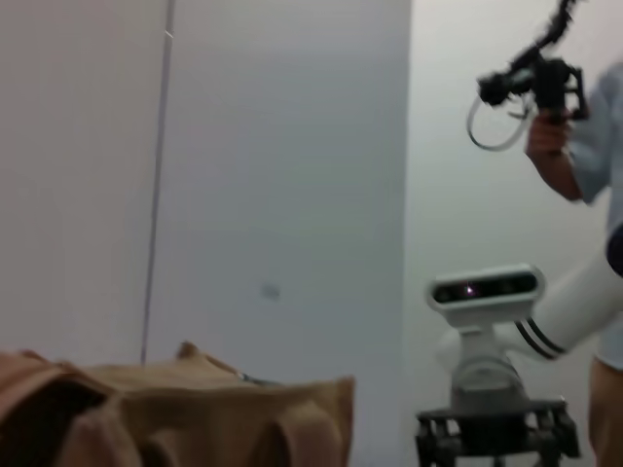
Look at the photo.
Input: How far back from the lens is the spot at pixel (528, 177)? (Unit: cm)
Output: Roughly 186.0 cm.
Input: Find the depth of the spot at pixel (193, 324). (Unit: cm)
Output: Somewhere near 97.7 cm.
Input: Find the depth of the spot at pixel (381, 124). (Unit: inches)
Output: It's about 37.3 in away.
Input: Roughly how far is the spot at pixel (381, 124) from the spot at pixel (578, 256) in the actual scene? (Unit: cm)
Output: I'd say 114.7 cm.
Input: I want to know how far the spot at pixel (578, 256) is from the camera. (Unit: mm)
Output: 1816 mm or so.
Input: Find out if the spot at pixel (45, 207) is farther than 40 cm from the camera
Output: yes
